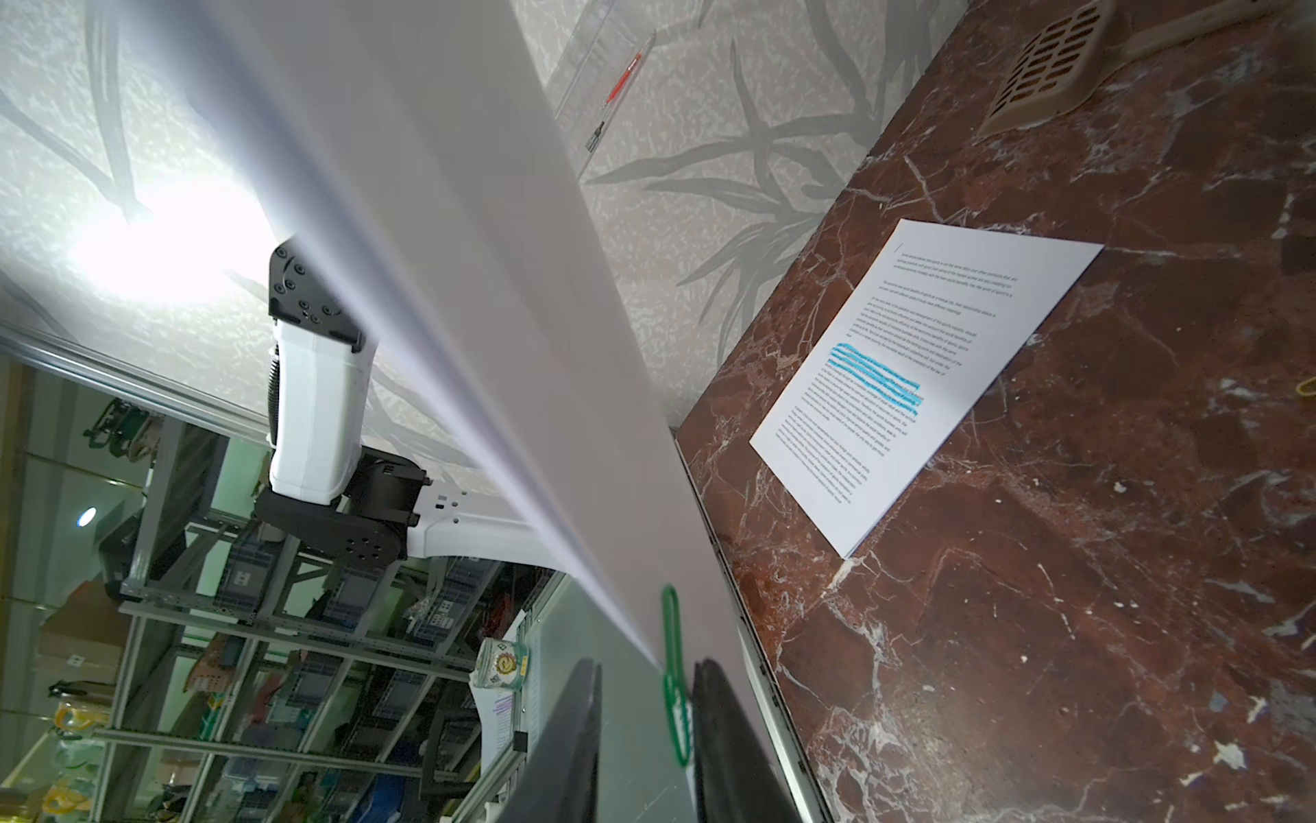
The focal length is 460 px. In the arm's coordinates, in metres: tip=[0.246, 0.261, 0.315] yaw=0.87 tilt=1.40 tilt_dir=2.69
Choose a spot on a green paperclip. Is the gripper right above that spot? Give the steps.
Green paperclip: pixel (674, 655)
Where the gripper would land: below the picture
Error right in the picture ≈ 0.011 m
Error up in the picture ≈ 0.000 m
Picture right, in the arm's axes = (cos(yaw), sin(yaw)) = (cos(0.87), sin(0.87)) = (0.645, 0.764)
Picture up, in the arm's axes = (-sin(yaw), cos(yaw)) = (-0.764, 0.645)
Move = error right * picture right + error up * picture up = 0.011 * (0.645, 0.764) + 0.000 * (-0.764, 0.645) = (0.007, 0.008) m
New position = tip + move = (0.246, 0.261) + (0.007, 0.008) = (0.253, 0.269) m
Length of the move = sqrt(0.007^2 + 0.008^2) = 0.011 m
Lined up (within 0.02 m)? 0.011 < 0.02, so yes
